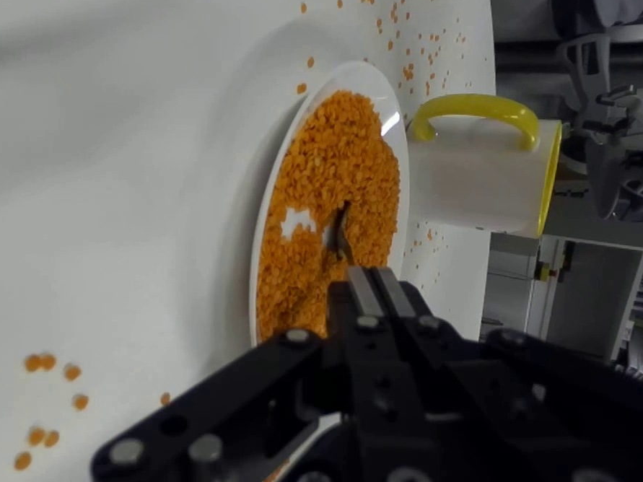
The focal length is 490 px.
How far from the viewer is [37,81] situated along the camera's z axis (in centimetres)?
11.1

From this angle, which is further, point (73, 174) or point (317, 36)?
point (317, 36)

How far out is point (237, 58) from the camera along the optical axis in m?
0.18

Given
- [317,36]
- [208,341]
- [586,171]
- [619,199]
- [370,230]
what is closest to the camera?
[208,341]

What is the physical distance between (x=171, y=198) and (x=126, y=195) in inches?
0.74

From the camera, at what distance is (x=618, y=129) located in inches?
43.05

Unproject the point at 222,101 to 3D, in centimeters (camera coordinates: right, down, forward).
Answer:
(-3.6, -5.0, 17.4)

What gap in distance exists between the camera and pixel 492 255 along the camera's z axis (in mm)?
2286

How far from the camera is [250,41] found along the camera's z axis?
0.18m

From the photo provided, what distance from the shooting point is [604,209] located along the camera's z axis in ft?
4.46

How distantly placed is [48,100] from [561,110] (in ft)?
5.78

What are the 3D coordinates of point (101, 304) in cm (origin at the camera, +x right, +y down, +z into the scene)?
(-6.4, 1.9, 13.8)

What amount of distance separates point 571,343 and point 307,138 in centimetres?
296.3

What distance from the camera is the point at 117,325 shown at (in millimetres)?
145

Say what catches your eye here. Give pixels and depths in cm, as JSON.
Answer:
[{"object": "metal spoon", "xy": [339, 239], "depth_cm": 25.5}, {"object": "white plate", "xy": [356, 75], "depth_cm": 23.8}, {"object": "yellow-handled mug", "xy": [464, 174], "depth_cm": 34.1}]

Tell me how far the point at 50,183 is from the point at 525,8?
6.470 feet

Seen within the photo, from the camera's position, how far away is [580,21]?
1.31 m

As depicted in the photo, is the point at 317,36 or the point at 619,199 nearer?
the point at 317,36
